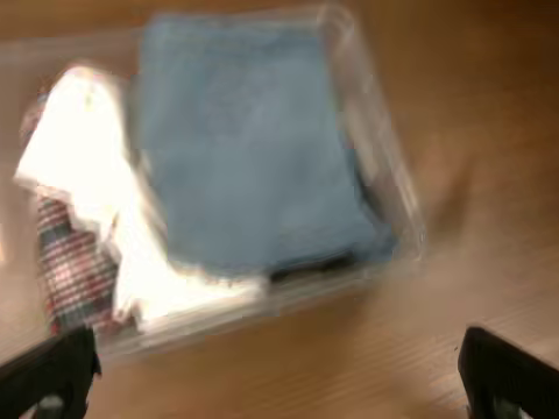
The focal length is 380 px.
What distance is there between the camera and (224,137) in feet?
1.079

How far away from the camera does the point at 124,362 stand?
1.330ft

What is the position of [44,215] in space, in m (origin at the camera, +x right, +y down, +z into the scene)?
(-0.209, 0.006, 0.335)

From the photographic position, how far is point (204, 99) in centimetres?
31.5

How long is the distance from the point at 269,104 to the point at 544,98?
1.678 feet

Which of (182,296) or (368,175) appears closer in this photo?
(182,296)

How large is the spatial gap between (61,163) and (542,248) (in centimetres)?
61.0

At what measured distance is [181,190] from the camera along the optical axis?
0.310 meters

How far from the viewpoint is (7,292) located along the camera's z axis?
39.9 centimetres

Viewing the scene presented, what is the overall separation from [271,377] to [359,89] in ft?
1.090

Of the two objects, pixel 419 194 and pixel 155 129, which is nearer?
pixel 155 129

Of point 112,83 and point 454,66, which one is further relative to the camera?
point 454,66

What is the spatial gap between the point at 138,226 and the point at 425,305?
367 mm

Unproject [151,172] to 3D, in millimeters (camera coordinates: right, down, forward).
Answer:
(-104, -30, 310)

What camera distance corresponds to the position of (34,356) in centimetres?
7.4

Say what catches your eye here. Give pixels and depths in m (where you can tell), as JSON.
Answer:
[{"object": "white garment", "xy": [82, 139], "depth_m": 0.309}, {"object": "blue cloth", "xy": [245, 151], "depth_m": 0.336}, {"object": "container", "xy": [402, 191]}]

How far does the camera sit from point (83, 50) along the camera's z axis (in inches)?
18.59

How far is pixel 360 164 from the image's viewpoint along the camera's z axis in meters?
0.397
